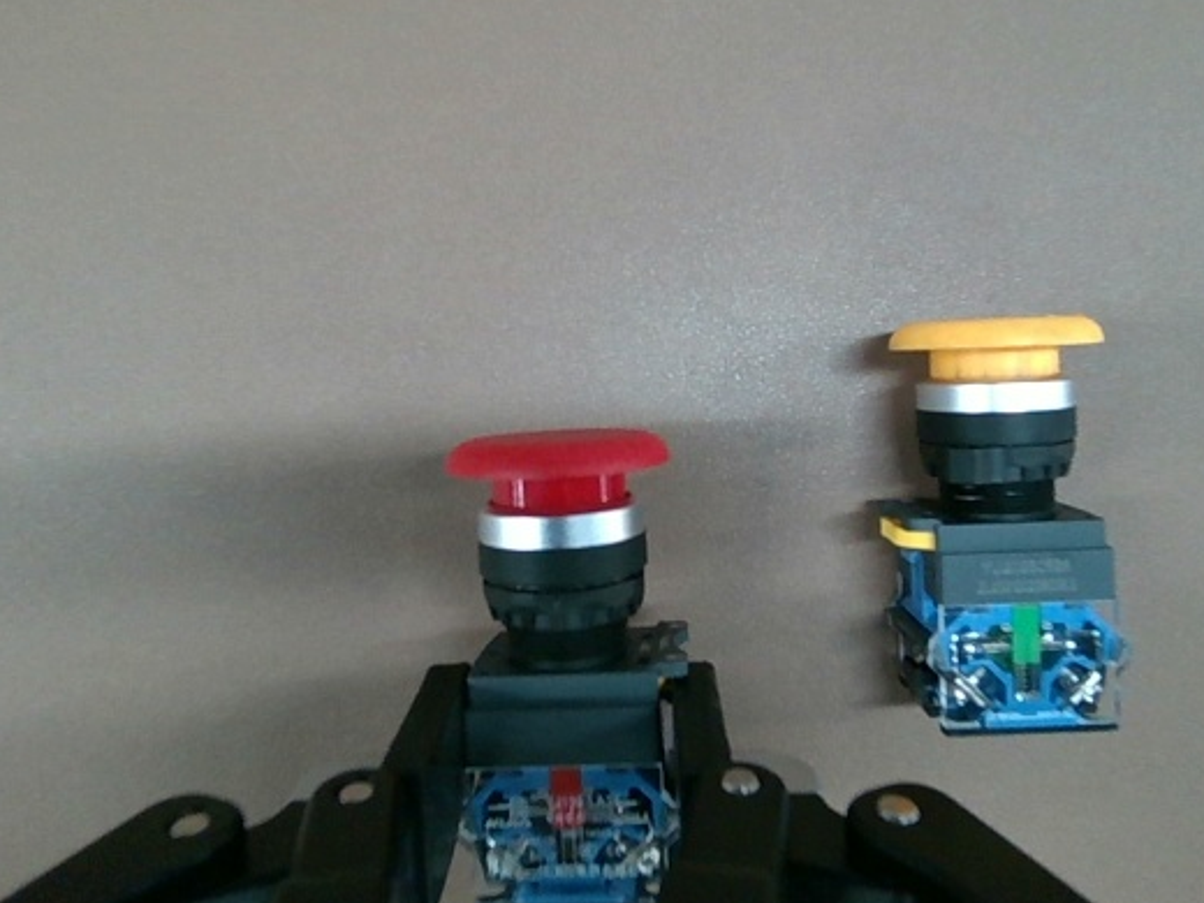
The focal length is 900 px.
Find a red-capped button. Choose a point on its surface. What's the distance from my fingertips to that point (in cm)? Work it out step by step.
Where the fingertips would meet: at (569, 712), depth ≈ 16.4 cm
Red-capped button: at (559, 473), depth ≈ 14.3 cm
Forward = object depth − fingertip depth = 14.3 − 16.4 = -2.1 cm
Right of the fingertips ≈ 0.0 cm
Down from the fingertips ≈ -4.6 cm
Straight-line distance = √(forward² + right² + down²) = √((-2.1)² + 0.0² + (-4.6)²) = 5.1 cm
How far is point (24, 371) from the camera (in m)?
0.191
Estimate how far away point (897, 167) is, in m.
0.191
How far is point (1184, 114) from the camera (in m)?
0.192
